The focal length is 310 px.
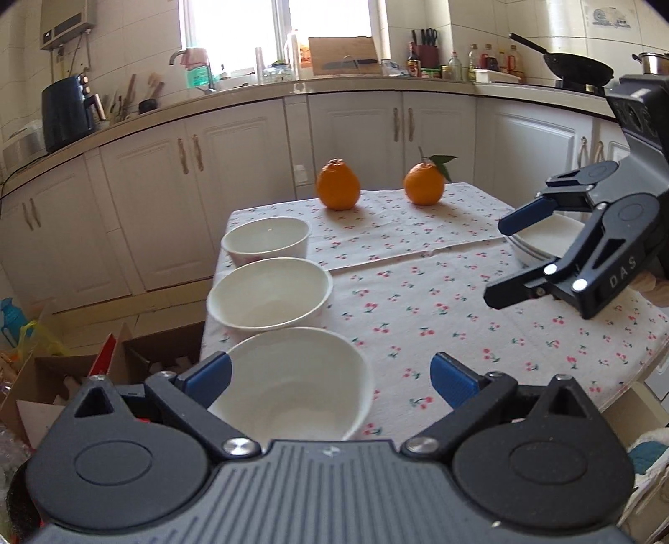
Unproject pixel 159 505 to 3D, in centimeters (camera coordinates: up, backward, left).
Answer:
(-3.9, -3.8, 3.0)

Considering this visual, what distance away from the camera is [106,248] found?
3.546 feet

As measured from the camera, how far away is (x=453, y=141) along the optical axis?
3.925ft

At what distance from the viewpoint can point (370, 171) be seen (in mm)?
1207

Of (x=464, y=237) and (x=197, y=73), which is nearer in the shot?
(x=464, y=237)

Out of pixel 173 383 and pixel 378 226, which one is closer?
pixel 173 383

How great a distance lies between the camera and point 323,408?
21.0 cm

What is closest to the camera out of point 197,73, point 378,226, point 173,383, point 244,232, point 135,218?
point 173,383

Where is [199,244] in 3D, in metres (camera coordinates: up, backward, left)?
(0.148, -1.194, 0.542)

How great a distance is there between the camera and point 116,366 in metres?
0.552

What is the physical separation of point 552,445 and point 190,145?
1214 mm

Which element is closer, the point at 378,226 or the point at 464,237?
the point at 464,237

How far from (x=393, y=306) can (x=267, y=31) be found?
5.478ft

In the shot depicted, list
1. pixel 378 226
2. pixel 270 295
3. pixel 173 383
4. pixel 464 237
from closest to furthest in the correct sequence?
pixel 173 383, pixel 270 295, pixel 464 237, pixel 378 226

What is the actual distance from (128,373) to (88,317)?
941 millimetres

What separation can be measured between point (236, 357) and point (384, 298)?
0.598 ft

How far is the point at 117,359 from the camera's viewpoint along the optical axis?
56.2 centimetres

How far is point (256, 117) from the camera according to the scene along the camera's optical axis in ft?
3.261

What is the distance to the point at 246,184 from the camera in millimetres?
1122

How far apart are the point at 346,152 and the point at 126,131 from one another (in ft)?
2.800

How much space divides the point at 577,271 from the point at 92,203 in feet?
4.667

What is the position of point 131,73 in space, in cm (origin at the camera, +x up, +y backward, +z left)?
(105.0, -107.1, 101.8)

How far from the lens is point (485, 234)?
1.493 ft
